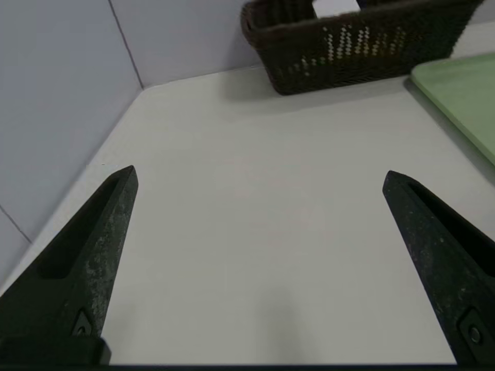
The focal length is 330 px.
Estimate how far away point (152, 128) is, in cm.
46.9
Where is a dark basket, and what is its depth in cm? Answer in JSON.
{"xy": [352, 48], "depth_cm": 40.5}
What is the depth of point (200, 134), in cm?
42.3
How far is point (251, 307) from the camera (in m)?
0.217
